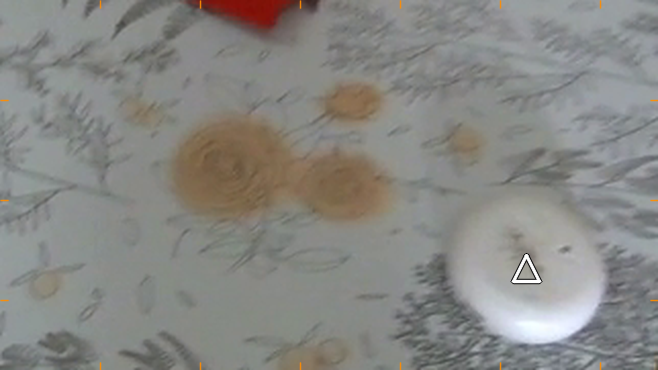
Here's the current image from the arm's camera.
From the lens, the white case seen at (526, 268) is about 10 inches away.
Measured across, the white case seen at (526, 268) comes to 2 inches.
